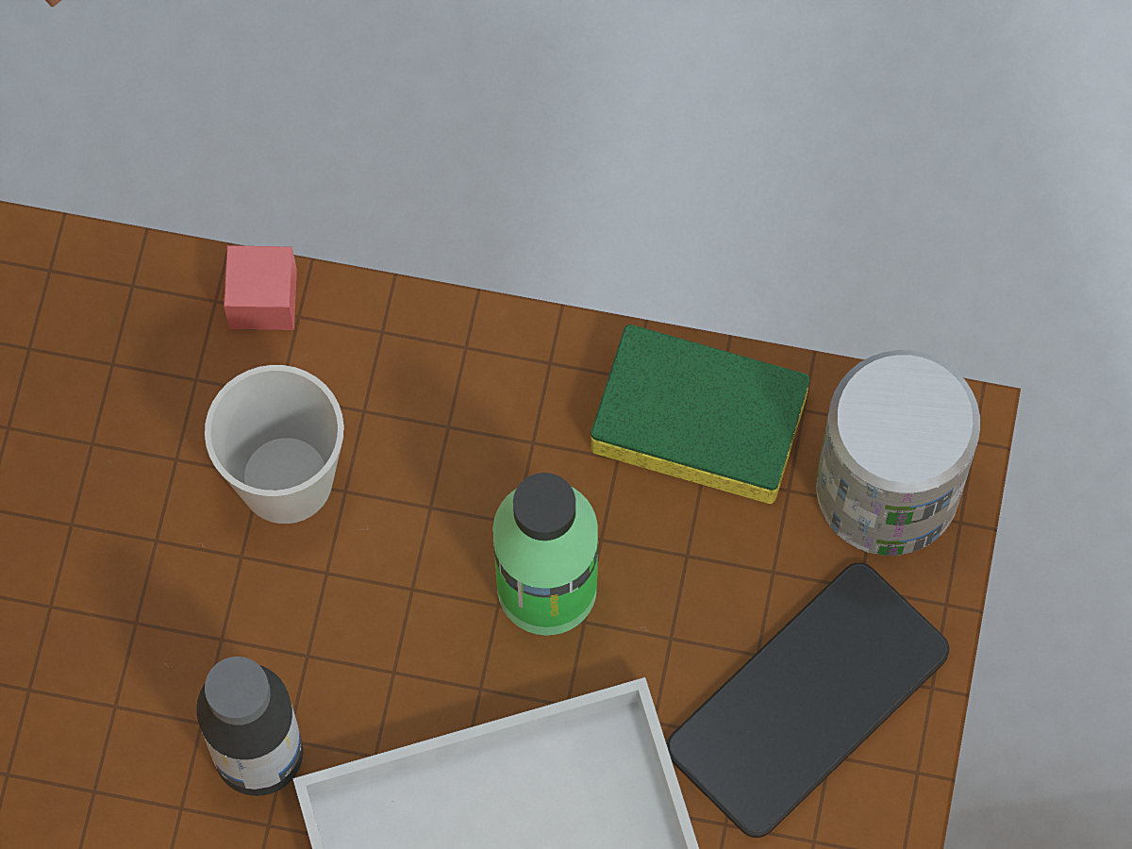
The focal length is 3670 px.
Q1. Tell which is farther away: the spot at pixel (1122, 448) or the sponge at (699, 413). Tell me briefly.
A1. Farther: the spot at pixel (1122, 448)

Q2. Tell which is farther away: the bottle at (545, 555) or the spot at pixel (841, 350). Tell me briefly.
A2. Farther: the spot at pixel (841, 350)

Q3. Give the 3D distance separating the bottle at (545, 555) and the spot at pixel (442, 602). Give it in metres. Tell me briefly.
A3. approx 0.13 m

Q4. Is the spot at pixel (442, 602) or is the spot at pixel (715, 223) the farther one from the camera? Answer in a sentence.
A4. It's the spot at pixel (715, 223).

